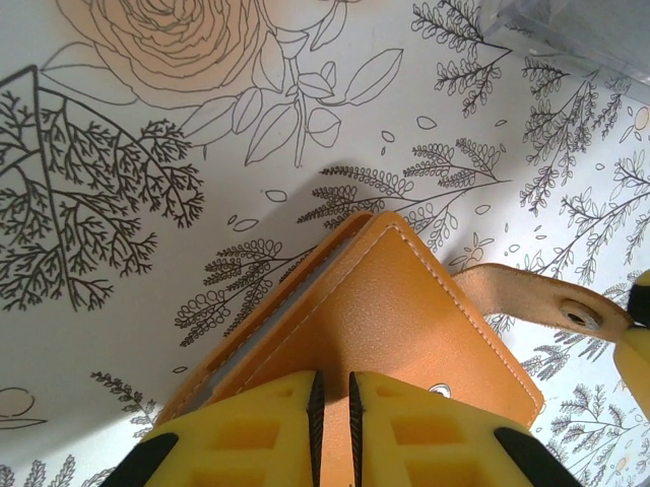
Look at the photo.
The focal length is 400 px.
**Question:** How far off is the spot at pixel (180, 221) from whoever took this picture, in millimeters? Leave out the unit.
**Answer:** 88

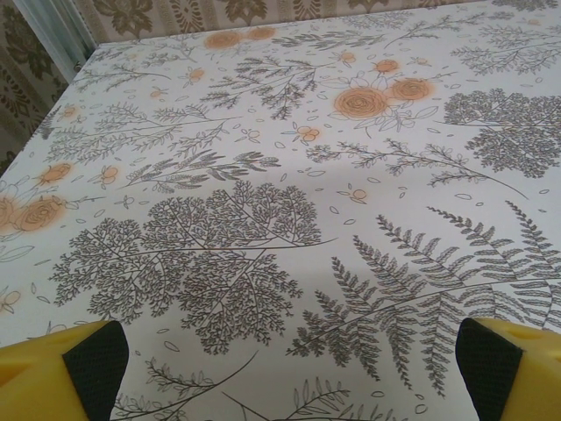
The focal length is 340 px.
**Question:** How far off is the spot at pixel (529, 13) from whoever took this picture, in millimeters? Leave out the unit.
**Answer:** 315

